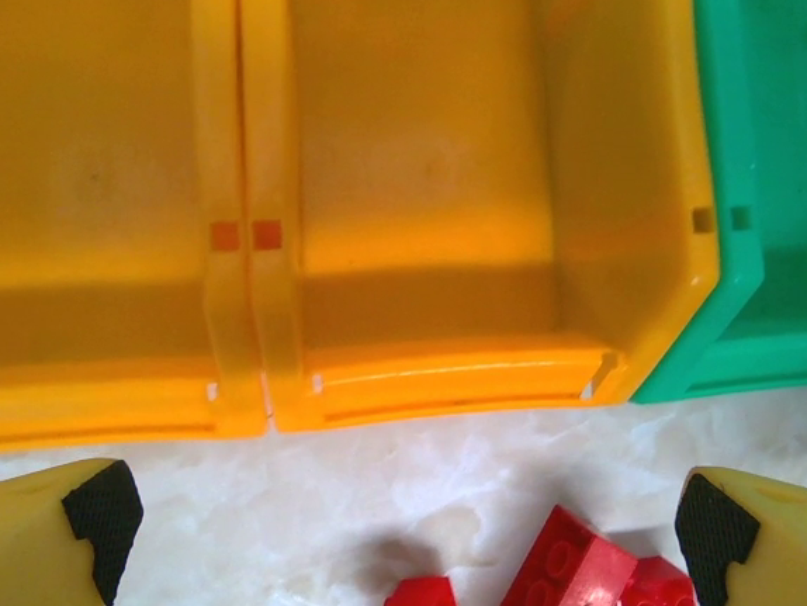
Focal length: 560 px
To center the gripper on the green open-topped rectangular plastic bin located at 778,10, go left or right?
right
How much should the claw move across and up or down to aim at the red lego located at 571,579?
right 5.7 cm; down 9.9 cm
how far ahead of the gripper tips is the green open-topped rectangular plastic bin along its axis
roughly 20.1 cm
